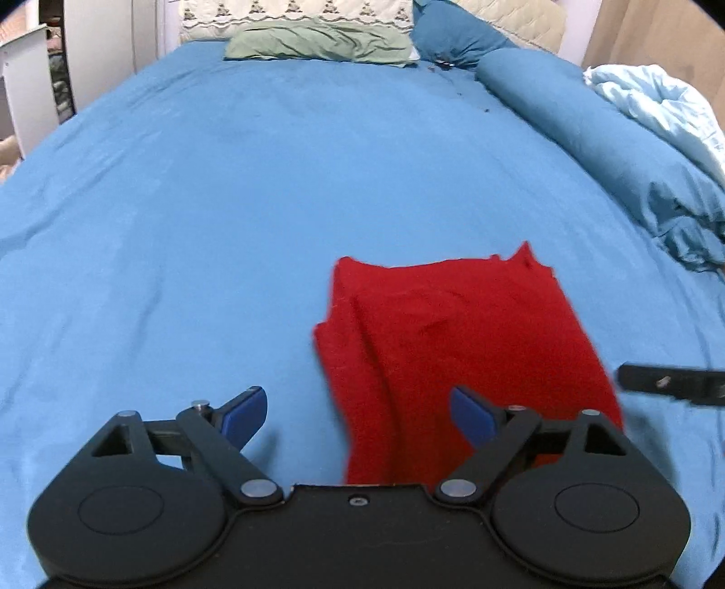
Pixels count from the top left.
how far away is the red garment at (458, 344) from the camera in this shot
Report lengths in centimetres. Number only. 21.4
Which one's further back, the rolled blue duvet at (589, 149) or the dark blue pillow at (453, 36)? dark blue pillow
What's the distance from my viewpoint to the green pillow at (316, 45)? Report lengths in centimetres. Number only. 80.4
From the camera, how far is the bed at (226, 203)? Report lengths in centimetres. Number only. 31.3
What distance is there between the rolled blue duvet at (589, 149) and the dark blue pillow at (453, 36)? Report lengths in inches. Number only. 34.5
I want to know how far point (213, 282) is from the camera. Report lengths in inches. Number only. 9.7
